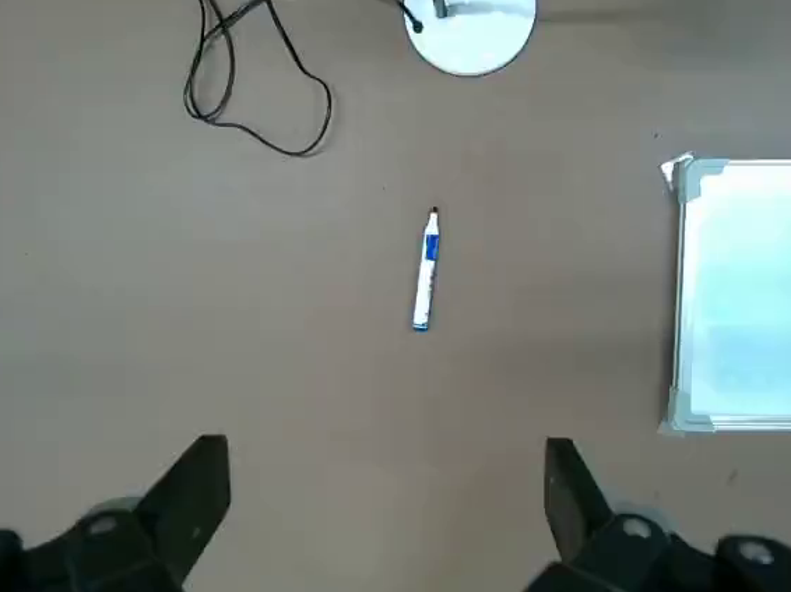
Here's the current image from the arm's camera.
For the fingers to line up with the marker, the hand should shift 0.006 m right.
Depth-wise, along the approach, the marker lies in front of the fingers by 0.441 m.
